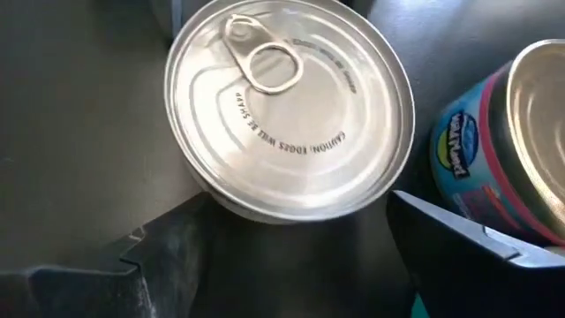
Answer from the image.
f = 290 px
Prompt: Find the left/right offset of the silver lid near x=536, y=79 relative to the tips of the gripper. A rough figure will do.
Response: right 9 centimeters

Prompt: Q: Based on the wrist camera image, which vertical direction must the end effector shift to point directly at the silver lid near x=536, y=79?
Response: up

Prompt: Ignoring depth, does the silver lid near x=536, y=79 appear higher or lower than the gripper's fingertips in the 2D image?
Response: higher

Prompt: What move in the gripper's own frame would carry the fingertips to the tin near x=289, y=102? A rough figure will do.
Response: left 1 centimeter, up 4 centimeters and back 0 centimeters

